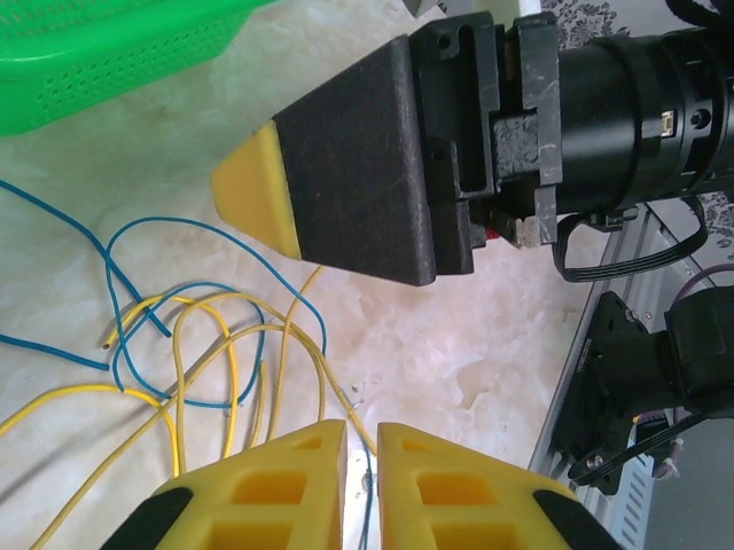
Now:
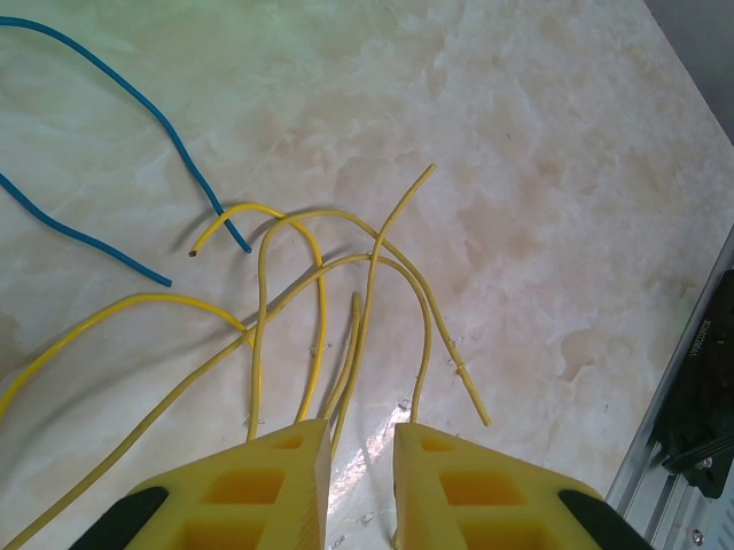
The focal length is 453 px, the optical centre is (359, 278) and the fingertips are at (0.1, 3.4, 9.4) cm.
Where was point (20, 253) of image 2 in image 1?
out of view
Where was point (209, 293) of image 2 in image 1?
[128, 373]
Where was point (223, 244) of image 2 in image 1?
[139, 329]
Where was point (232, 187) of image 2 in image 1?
[143, 279]
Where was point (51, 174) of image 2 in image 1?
out of view
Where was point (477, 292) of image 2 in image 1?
[374, 341]
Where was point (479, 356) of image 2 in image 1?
[381, 398]
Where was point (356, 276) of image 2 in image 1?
[261, 342]
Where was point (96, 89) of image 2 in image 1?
[16, 212]
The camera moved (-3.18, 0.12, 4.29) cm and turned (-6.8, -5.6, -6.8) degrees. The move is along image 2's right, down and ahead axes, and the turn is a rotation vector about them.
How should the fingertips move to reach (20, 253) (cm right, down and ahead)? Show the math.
In image 1: out of view, so can't triangulate
Estimated depth ≈ 16.7 cm
Right of the camera ≈ -12.7 cm
Down from the camera ≈ -0.9 cm
From the fingertips = (right, down, depth) - fingertips = (-12.7, -0.9, 16.7) - (0.1, 3.4, 9.4) = (-12.8, -4.3, 7.3) cm
Between the fingers? no
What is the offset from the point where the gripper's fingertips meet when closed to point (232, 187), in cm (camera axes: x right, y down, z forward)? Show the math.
In image 1: (143, 279)
Lens distortion: small
With the camera's turn undone = (143, 279) rotated by (6.8, 5.6, 6.8) degrees = (198, 204)
Shift in x = 198 - 232 = -34 px
Pixels from centre = 198 - 359 = -161 px
Depth = (focal length * move right - pixels from centre * move ahead) / shift = (453 * (-3.18) - (-161) * 4.29) / (-34) = (-1440.54 - (-690.69)) / (-34) = -749.85 / (-34) = 22.1 cm
Right of the camera = (x - centre x) * depth / focal length = (232 - 359) * 22.1 / 453 = -6.2 cm
Down from the camera = (y - centre y) * depth / focal length = (187 - 278) * 22.1 / 453 = -4.4 cm
From the fingertips = (right, down, depth) - fingertips = (-6.2, -4.4, 22.1) - (0.1, 3.4, 9.4) = (-6.3, -7.8, 12.7) cm
Between the fingers? no
